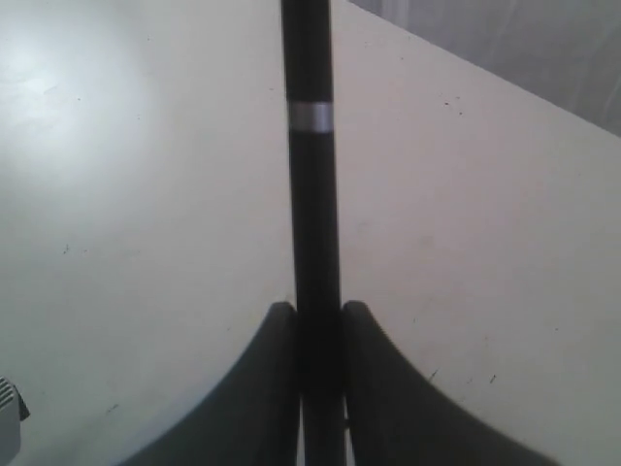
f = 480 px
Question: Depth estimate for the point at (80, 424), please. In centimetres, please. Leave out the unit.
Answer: 29

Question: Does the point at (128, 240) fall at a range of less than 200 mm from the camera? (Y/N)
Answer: N.

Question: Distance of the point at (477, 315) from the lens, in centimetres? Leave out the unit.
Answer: 32

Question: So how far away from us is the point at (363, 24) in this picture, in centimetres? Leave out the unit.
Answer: 62

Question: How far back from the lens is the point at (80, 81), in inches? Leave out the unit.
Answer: 22

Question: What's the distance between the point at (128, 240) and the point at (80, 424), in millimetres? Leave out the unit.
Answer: 143

